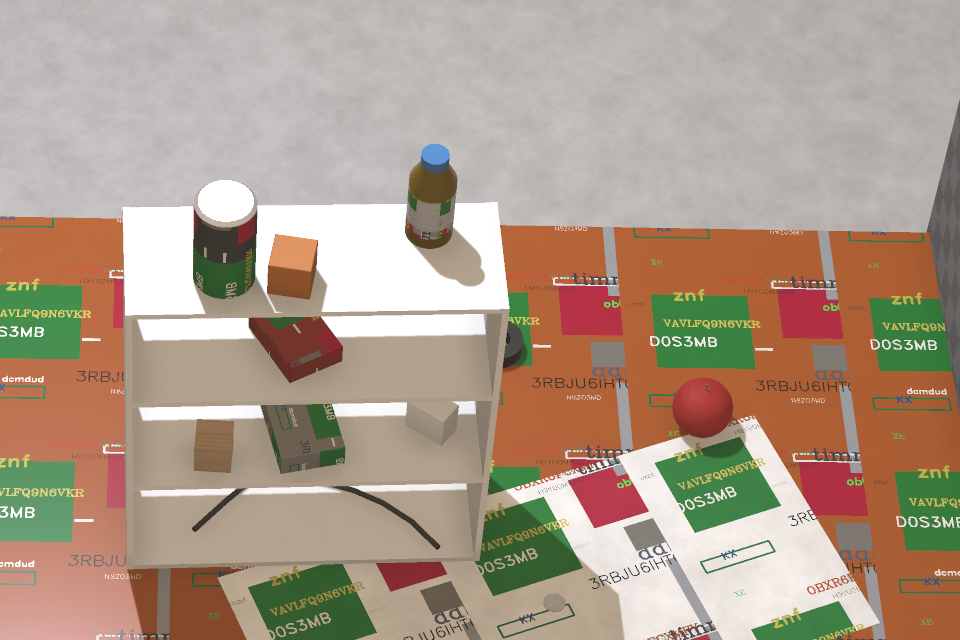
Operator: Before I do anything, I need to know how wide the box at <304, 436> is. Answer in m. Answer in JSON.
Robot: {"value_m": 0.08}
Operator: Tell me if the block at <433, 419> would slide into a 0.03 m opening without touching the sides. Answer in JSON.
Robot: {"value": false}
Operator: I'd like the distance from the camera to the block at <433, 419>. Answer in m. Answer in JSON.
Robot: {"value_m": 3.97}
